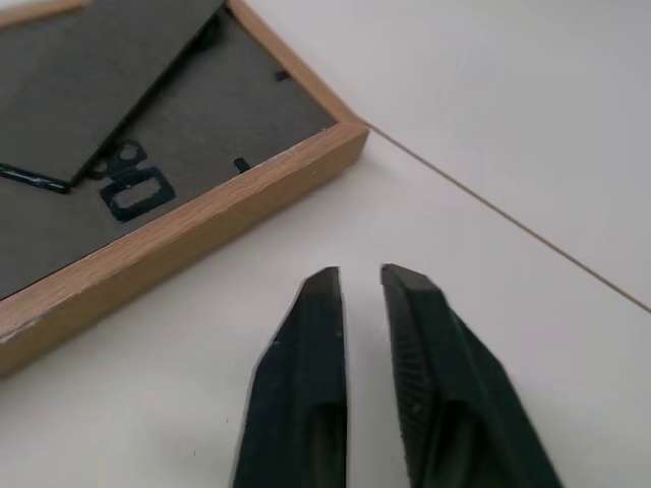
Prompt: Give me the depth of the spot at [418, 343]. In mm, please. No need to be exact.
Response: The camera is 68 mm from the spot at [418, 343].

Prompt: What's the range from the camera to the spot at [60, 77]? In mm, please. No need to be exact.
Response: Maybe 139 mm.

Prompt: What is the distance between the camera and the spot at [143, 225]? In mm, please. No need to be exact.
Response: 116 mm or so.

Prompt: Which one is closer up, the spot at [244, 126] or the spot at [155, 371]?
Response: The closer one is the spot at [155, 371].

